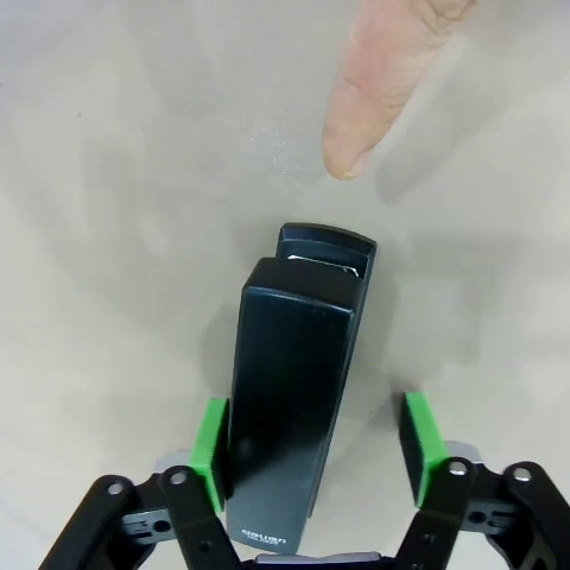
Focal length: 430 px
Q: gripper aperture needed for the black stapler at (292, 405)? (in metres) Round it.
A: 0.03 metres
